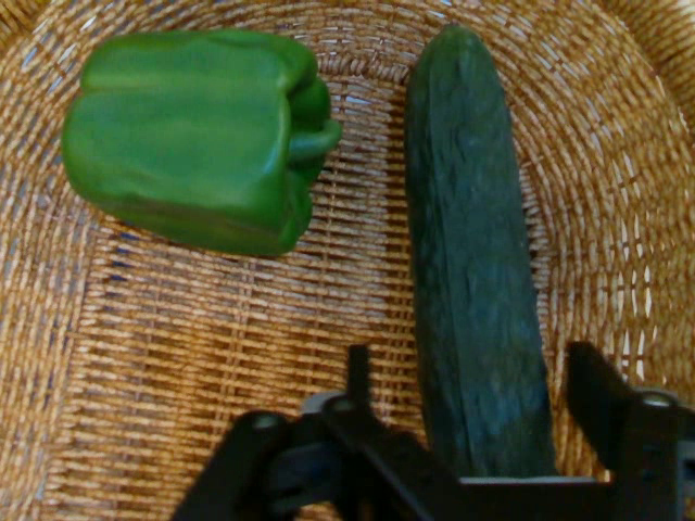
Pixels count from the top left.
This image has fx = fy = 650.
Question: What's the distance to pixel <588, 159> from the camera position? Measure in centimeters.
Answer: 23.4

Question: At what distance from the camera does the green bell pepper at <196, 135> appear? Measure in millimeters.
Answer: 199

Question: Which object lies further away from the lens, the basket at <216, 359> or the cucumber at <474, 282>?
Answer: basket

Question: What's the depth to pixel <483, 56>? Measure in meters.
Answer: 0.230

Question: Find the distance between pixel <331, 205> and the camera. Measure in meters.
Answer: 0.257

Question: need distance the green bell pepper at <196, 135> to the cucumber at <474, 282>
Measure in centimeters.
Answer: 9.5

